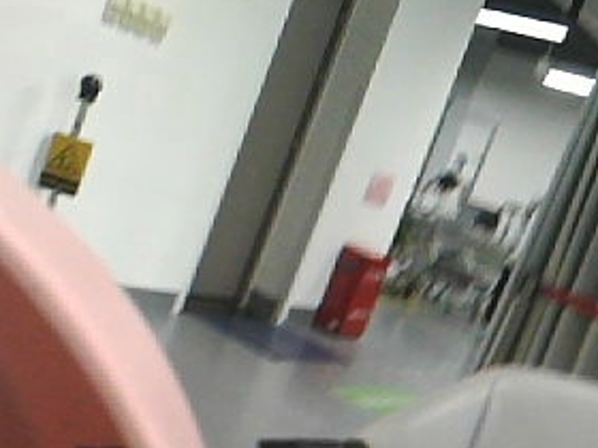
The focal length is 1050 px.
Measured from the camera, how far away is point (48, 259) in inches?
3.83

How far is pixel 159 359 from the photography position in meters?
0.108

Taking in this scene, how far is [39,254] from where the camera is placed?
3.80 inches

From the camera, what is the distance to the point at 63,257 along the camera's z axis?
0.336 ft
